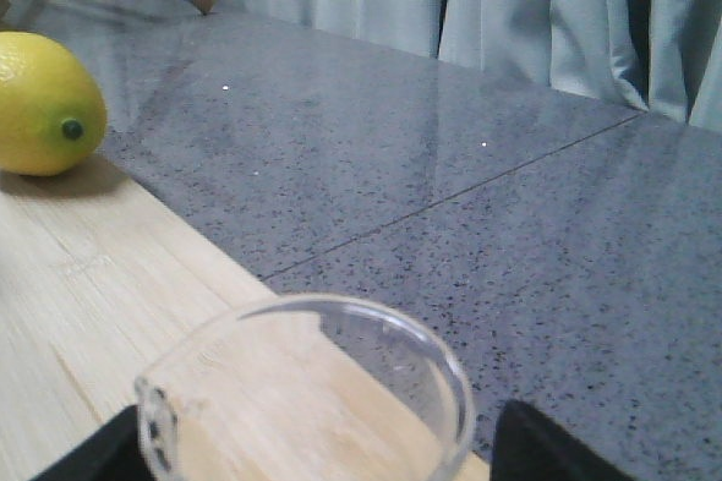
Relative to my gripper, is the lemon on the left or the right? To grasp the lemon, the jaws have to slide left.
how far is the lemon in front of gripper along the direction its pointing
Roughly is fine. Along the gripper's pointing direction, the lemon lies ahead of the fingertips by 17 cm.
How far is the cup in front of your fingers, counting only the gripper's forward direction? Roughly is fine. The approach depth from the fingertips to the cup is about 4 cm.
